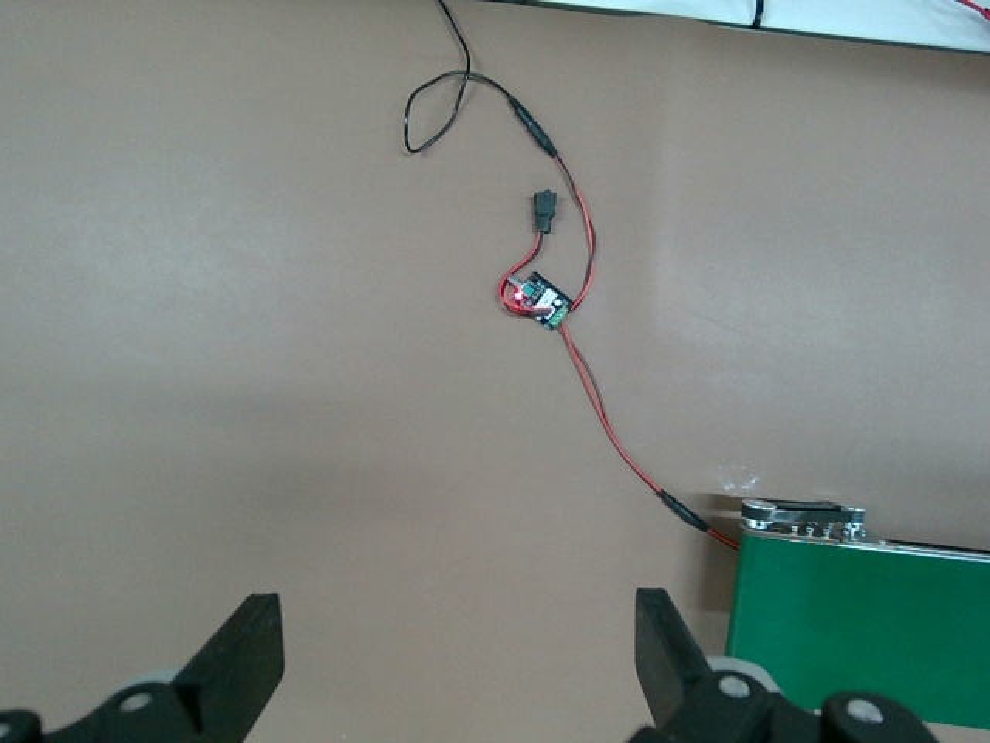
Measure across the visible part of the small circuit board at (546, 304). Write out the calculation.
Physical size ≈ 5.2 cm
Edge pixels: (520, 283), (563, 318)
Size in pixels = √((563 − 520)² + (318 − 283)²) = 55 px
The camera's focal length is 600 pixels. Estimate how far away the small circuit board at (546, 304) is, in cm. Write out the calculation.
Depth = focal length × physical size / size in pixels = 600 × 5.2 / 55 = 56.7 cm
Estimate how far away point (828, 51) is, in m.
0.56
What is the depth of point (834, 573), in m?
0.52
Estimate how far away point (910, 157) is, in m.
0.56
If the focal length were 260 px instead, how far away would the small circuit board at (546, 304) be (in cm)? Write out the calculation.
Depth = focal length × physical size / size in pixels = 260 × 5.2 / 55 = 24.6 cm
